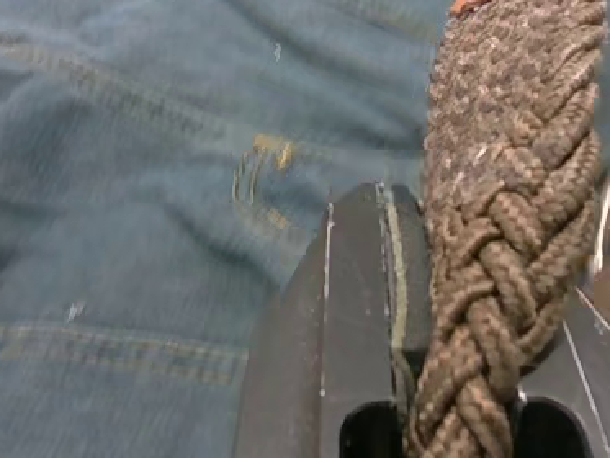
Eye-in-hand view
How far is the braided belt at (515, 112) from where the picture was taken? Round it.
7 cm
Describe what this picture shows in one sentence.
A dark gripper has a brown braided strap between its fingers, with blue denim fabric with stitched seams in the background.
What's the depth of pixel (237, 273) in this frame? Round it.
22 cm
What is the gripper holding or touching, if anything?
It is holding a brown braided strap that looks like a woven belt.
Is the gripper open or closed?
Closed on an object
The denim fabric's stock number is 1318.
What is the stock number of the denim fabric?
1318
